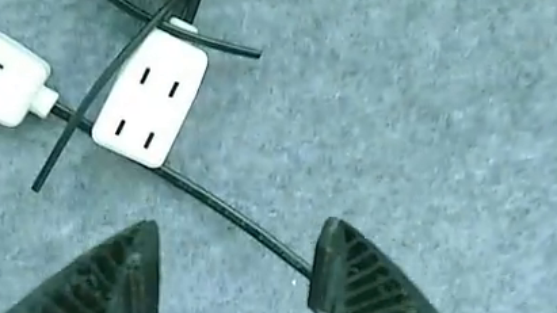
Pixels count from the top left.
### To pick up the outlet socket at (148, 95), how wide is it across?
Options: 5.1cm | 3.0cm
3.0cm

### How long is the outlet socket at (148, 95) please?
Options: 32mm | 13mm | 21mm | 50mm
50mm

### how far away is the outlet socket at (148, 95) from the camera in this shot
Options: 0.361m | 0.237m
0.237m

